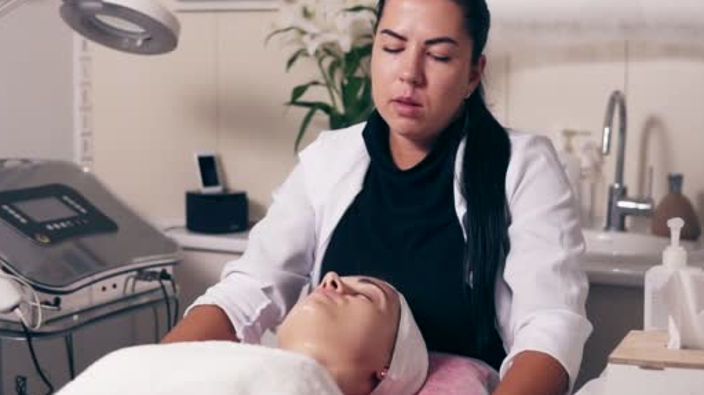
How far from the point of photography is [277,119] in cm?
265

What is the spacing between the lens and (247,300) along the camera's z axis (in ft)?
5.48

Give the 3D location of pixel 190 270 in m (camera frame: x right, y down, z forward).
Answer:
(-0.37, 0.17, 2.50)

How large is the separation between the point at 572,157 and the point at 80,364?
1.21m

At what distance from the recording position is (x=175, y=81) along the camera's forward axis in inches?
107

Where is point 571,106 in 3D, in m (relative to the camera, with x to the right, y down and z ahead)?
(0.47, -0.19, 2.36)

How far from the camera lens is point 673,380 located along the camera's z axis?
1051mm

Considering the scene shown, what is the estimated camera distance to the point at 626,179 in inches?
91.8

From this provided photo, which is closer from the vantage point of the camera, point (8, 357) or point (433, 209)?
point (433, 209)

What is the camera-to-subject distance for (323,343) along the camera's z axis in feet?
4.39

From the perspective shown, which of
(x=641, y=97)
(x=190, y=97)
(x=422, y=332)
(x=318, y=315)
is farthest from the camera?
(x=190, y=97)

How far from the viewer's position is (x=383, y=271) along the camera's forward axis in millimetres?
1640

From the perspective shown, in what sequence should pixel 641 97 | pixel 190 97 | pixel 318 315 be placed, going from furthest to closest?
1. pixel 190 97
2. pixel 641 97
3. pixel 318 315

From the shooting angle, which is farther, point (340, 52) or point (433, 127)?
point (340, 52)

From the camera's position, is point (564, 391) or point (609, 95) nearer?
point (564, 391)

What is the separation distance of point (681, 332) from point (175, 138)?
1.83 m

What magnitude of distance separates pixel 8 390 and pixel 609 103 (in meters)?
1.39

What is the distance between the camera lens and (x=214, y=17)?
267cm

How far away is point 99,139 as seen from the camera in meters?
2.78

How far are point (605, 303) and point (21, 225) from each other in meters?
1.06

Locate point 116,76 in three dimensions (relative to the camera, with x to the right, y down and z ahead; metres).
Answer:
(-0.59, -0.30, 2.76)

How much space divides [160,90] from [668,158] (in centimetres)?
123

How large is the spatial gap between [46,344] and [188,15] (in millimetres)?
851
